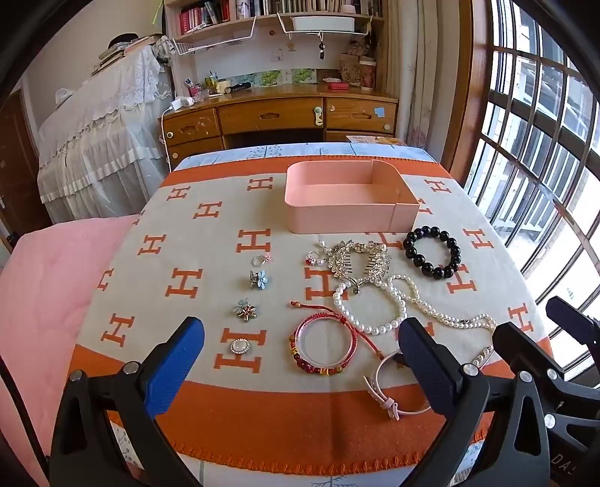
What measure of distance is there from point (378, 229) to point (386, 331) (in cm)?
14.5

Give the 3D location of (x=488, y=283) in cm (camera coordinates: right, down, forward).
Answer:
(25.5, 3.9, 23.0)

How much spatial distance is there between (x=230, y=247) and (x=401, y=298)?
0.729ft

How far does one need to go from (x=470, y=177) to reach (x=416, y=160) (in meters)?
0.533

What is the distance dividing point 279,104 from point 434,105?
698 mm

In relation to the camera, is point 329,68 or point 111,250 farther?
point 329,68

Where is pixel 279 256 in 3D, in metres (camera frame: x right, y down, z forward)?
(-0.024, 0.002, 0.284)

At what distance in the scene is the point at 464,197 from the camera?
0.361 meters

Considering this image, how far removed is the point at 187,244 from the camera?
30.9cm

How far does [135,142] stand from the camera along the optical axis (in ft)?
2.878

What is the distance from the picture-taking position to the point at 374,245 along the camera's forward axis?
0.270 m

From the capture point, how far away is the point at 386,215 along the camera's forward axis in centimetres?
28.1

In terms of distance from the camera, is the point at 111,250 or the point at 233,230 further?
the point at 111,250

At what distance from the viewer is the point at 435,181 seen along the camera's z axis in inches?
15.67

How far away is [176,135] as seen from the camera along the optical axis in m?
0.942

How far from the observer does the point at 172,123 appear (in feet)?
2.937

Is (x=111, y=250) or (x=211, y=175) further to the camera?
(x=111, y=250)
